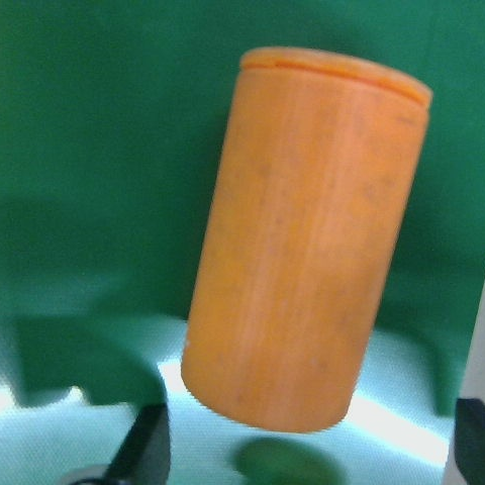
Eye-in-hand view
Q1. Would a ruler show the plain orange cylinder as wider than 7.4 centimetres?
A1. No.

Q2. how long is the plain orange cylinder actually, not in the image
In cm, please. Write numbers in words.
A2. Nine centimetres.

